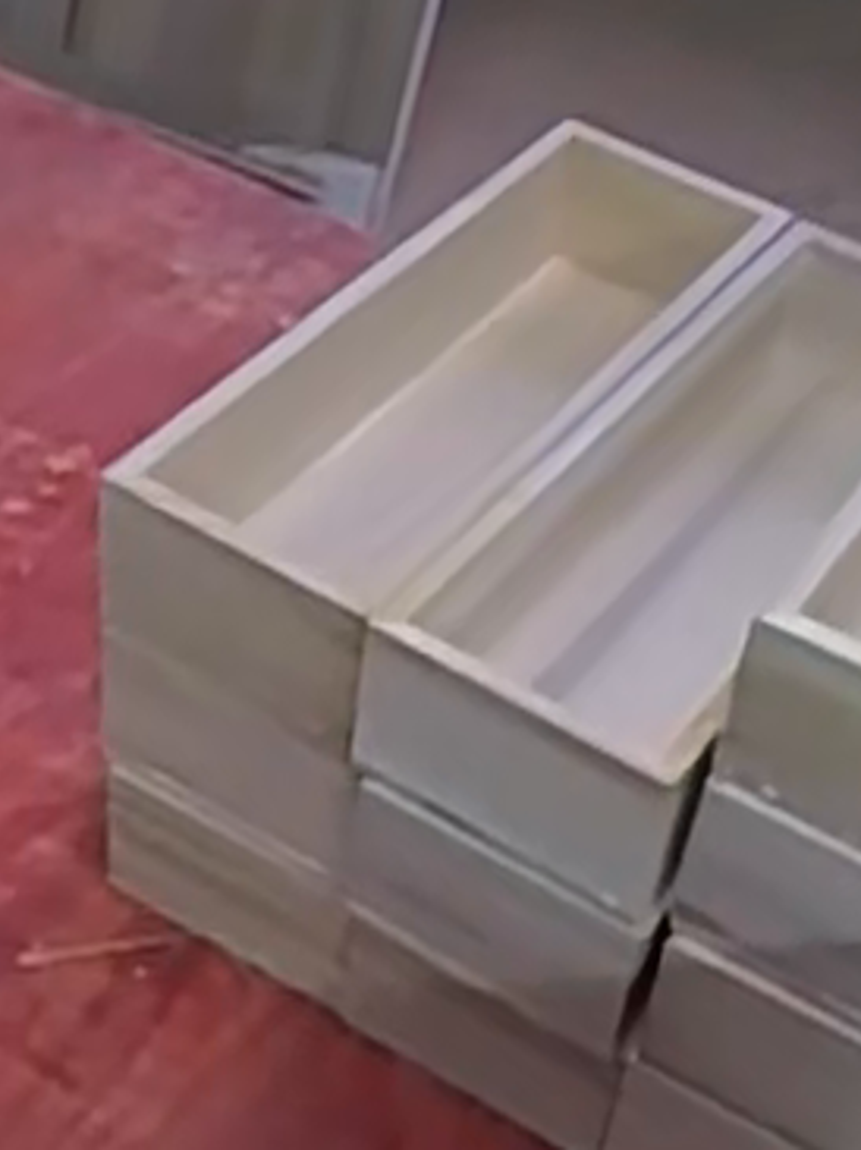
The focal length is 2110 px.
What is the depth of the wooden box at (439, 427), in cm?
74.5
